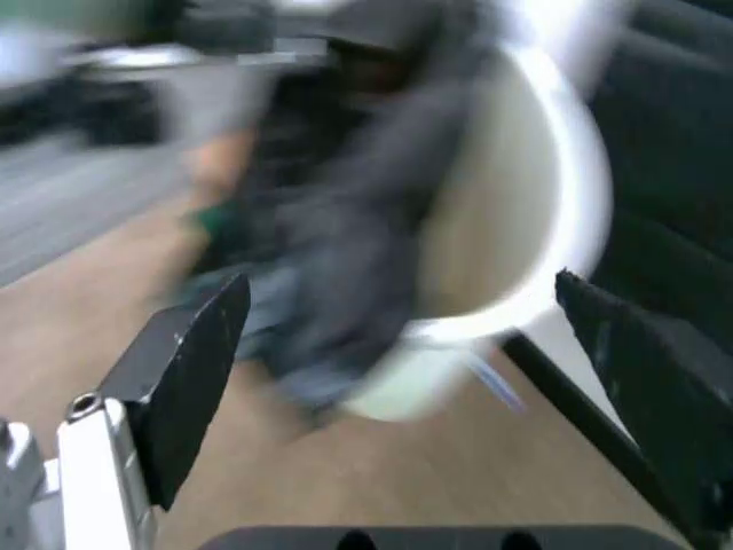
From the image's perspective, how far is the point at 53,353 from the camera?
0.56m

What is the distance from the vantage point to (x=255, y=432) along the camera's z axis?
1.691 feet

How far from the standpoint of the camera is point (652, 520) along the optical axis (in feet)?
1.64

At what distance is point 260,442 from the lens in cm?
50.8

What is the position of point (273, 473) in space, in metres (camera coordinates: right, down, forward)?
(-0.117, 0.193, 0.487)

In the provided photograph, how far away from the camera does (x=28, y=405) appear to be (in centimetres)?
51.7

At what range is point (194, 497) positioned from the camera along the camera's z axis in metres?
0.46

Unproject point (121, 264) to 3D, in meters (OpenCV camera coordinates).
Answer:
(-0.438, -0.019, 0.672)

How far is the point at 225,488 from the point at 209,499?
20 mm

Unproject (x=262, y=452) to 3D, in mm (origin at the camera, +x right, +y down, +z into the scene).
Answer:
(-134, 177, 501)

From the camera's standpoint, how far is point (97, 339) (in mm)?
580

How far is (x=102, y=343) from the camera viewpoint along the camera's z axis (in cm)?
57.9

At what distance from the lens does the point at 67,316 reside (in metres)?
0.60
